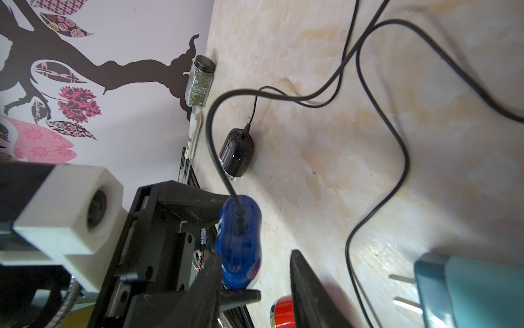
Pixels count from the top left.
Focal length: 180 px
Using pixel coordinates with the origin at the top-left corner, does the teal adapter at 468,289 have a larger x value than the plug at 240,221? Yes
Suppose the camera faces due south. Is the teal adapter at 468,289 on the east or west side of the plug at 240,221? West
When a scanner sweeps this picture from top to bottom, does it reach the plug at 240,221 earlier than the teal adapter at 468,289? Yes
